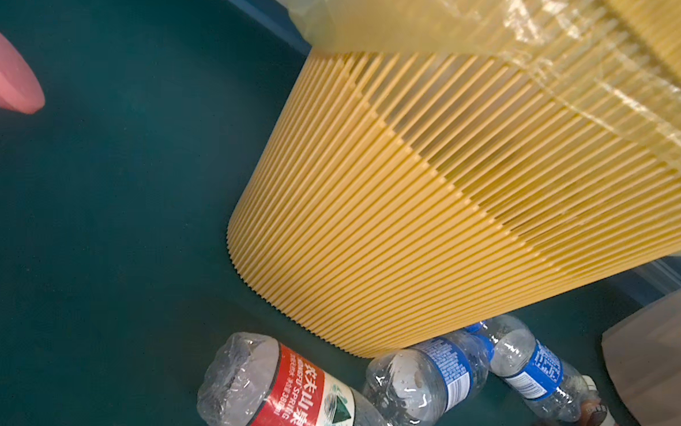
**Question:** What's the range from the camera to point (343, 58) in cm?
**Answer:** 18.7 centimeters

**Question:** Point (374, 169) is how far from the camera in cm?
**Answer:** 20.1 centimeters

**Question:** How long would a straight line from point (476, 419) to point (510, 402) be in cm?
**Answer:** 6.5 centimeters

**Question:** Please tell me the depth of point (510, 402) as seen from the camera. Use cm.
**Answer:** 44.0 centimeters

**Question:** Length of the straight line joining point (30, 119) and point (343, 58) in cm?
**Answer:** 26.0 centimeters

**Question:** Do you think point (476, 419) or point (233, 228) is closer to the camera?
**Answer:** point (233, 228)

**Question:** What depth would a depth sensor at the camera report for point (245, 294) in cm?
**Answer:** 31.9 centimeters

